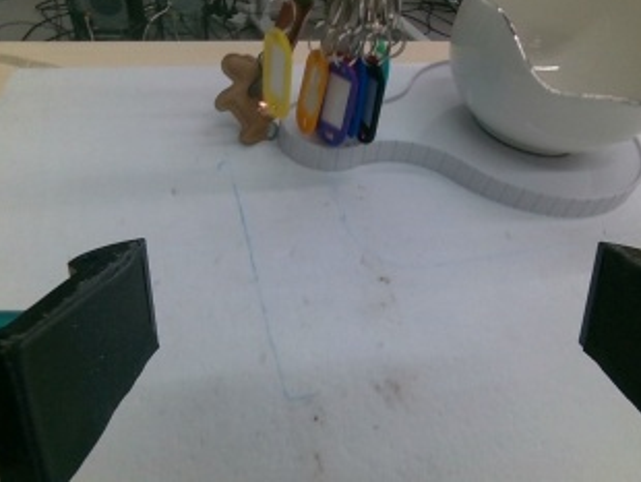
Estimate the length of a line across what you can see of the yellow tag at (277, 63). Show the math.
Actual size ~ 5.0 cm
Edges: (277, 29), (277, 116)
Size in pixels = 116 - 29 = 87 px
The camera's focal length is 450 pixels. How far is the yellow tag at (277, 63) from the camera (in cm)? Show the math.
Depth = focal length * actual size / size in pixels = 450 * 5.0 / 87 = 25.9 cm
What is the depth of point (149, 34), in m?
1.42
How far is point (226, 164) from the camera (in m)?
0.26
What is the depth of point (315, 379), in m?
0.18
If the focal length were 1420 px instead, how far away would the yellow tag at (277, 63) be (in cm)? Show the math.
Depth = focal length * actual size / size in pixels = 1420 * 5.0 / 87 = 81.6 cm
